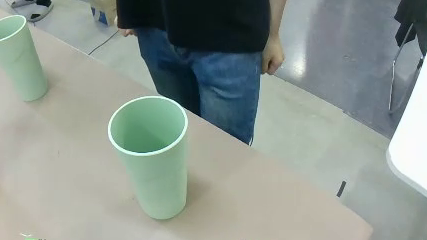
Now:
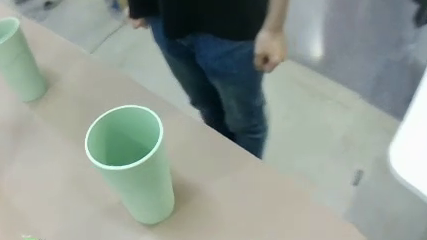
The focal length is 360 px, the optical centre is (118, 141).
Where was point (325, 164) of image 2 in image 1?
[311, 176]
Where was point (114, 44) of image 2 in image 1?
[101, 57]
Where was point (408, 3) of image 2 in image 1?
[390, 22]
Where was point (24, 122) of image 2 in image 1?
[26, 121]
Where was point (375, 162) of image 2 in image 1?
[360, 174]
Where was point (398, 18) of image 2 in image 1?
[381, 36]
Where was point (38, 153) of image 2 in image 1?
[42, 151]
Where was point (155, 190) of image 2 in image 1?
[174, 181]
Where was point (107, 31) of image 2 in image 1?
[94, 44]
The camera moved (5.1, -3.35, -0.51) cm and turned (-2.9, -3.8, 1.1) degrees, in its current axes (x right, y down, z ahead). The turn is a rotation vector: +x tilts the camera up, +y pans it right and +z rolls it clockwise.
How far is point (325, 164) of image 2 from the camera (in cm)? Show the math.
Same point in image 1: (311, 176)
Lens distortion: too large to triangulate
Depth ≈ 140.8 cm
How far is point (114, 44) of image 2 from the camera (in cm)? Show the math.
Same point in image 1: (101, 57)
Lens distortion: small
Corrected for the turn = (101, 57) rotated by (2.9, 3.8, -1.1) degrees = (123, 38)
Shift in x = 123 - 114 = 9 px, too small to triangulate
Depth ≈ 229.2 cm
